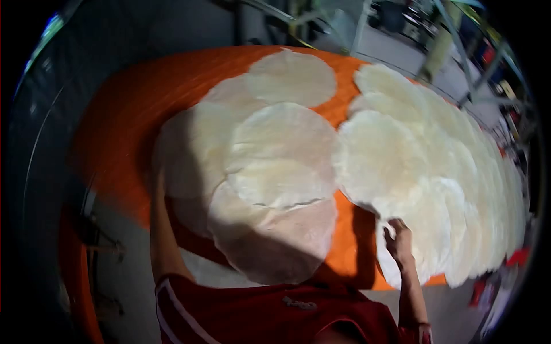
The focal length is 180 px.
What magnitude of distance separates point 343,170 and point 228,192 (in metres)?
0.355

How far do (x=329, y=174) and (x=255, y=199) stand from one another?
0.755 feet

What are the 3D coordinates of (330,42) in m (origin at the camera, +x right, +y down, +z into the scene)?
(0.279, -0.633, 0.649)

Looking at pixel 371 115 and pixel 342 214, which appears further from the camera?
pixel 371 115

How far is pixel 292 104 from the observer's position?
1.943 feet

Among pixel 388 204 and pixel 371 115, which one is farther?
pixel 371 115

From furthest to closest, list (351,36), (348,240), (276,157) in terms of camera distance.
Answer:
1. (351,36)
2. (276,157)
3. (348,240)

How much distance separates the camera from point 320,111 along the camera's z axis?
578mm

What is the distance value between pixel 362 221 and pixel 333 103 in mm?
423

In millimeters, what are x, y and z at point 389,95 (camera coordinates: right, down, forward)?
(501, -333, 580)

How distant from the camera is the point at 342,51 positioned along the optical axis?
682 mm

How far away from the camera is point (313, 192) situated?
0.498 metres

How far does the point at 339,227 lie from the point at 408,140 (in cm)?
43.6

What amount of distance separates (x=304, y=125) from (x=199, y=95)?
17.57 inches

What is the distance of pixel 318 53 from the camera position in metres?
0.697

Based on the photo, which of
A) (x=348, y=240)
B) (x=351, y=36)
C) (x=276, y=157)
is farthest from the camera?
(x=351, y=36)

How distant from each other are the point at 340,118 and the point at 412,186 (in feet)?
1.176

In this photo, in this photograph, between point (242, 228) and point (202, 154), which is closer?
point (242, 228)

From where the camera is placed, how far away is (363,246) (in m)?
0.444

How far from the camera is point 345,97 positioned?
0.600 m

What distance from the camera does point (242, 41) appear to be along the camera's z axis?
835 millimetres

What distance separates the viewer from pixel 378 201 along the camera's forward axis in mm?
473

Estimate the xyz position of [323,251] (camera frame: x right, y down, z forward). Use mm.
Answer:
(144, 219, 446)
